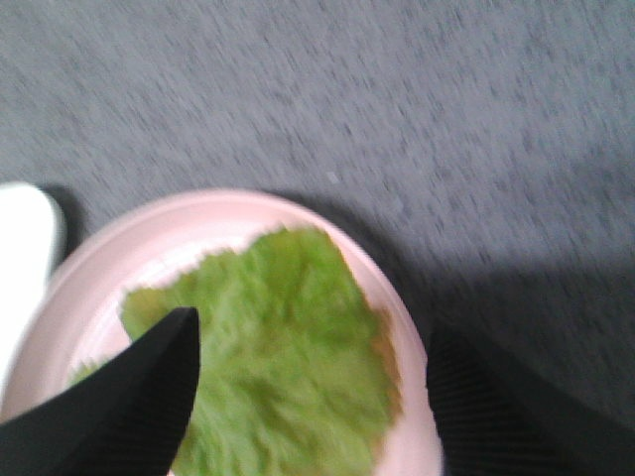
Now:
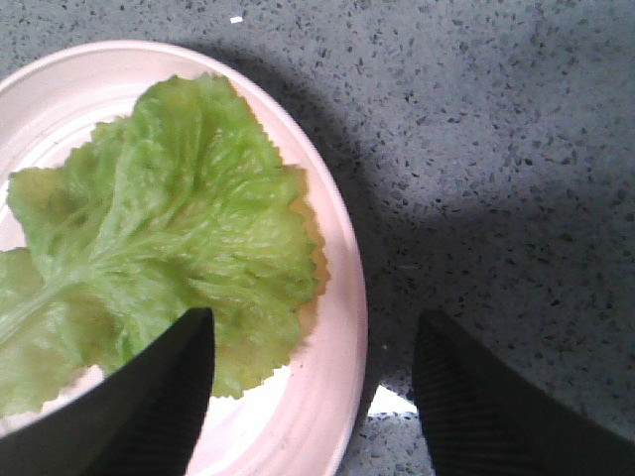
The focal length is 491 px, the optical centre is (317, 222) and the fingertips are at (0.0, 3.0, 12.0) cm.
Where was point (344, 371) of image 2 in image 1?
out of view
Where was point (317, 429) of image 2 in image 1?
out of view
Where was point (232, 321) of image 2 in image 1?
[307, 447]
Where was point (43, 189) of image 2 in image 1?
[150, 306]
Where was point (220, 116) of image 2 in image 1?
[316, 261]
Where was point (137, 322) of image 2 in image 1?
[220, 437]
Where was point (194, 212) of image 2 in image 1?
[282, 339]
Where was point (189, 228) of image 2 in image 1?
[275, 353]
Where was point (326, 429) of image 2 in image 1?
out of view
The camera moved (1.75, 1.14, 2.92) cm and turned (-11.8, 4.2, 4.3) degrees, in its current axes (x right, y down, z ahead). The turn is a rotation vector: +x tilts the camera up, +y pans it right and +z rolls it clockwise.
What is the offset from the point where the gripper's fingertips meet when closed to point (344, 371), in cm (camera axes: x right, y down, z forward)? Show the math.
Same point in image 1: out of view, so can't triangulate
Estimated depth: about 16.4 cm
Right of the camera = (x - centre x) * depth / focal length = (344 - 317) * 16.4 / 491 = 0.9 cm
Down from the camera = (y - centre y) * depth / focal length = (371 - 222) * 16.4 / 491 = 5.0 cm
Offset = (right, down, depth) - fingertips = (0.9, 5.0, 16.4) - (0.0, 3.0, 12.0) = (0.9, 2.0, 4.4) cm
If I closed now, would that point be between the fingertips? no
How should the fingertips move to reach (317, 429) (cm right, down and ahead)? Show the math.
Same point in image 1: out of view, so can't triangulate
Estimated depth: about 16.8 cm
Right of the camera = (x - centre x) * depth / focal length = (317 - 317) * 16.8 / 491 = 0.0 cm
Down from the camera = (y - centre y) * depth / focal length = (429 - 222) * 16.8 / 491 = 7.1 cm
Offset = (right, down, depth) - fingertips = (0.0, 7.1, 16.8) - (0.0, 3.0, 12.0) = (0.0, 4.1, 4.8) cm
If I closed now, would that point be between the fingertips? no
